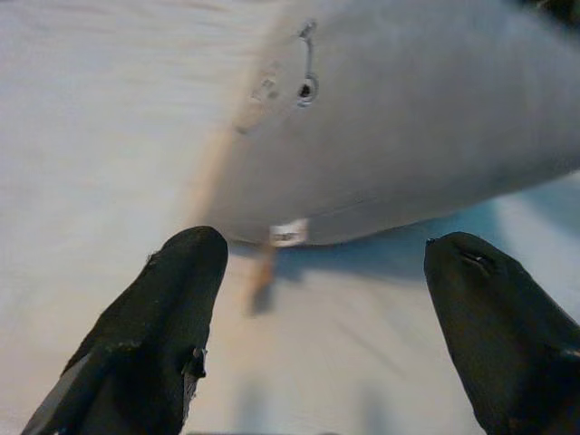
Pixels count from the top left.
What's farther from the viewpoint: the small tag at (288, 234) or the surface at (111, 190)? Answer: I'd go with the surface at (111, 190).
Which has the larger distance to the camera, the surface at (51, 322) or the surface at (482, 247)? Answer: That's the surface at (51, 322).
I'd like to know which is nearer the camera: the surface at (455, 351) or the surface at (283, 195). Answer: The surface at (455, 351), by the look of it.
Where along the depth axis is the surface at (343, 156), counting from the camera? Answer: The camera is 0.207 m from the surface at (343, 156).
What is the distance between the camera and the surface at (420, 195)? Answer: I'd say 0.203 m.
Give me the direct distance from the surface at (283, 195) to the surface at (343, 156). Answer: Close to 0.046 m.
